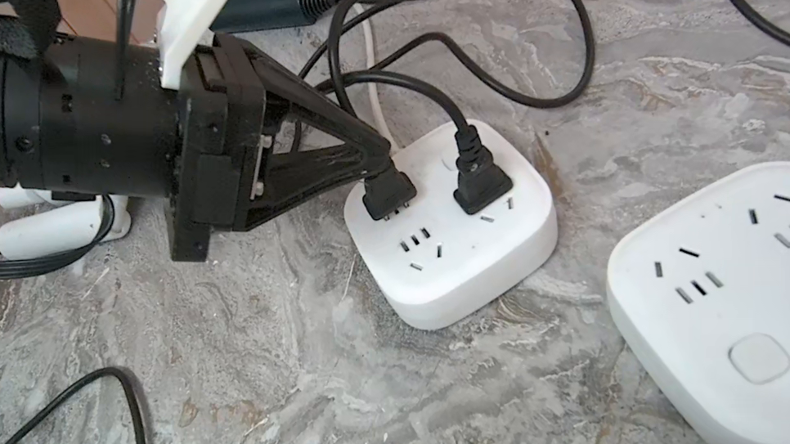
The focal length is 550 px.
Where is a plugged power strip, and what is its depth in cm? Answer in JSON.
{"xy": [446, 257], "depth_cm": 27.3}
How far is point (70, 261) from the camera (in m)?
0.46
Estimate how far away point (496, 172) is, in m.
0.27
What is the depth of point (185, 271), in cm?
39.4
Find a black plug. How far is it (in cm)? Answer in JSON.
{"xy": [483, 180], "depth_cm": 27.1}
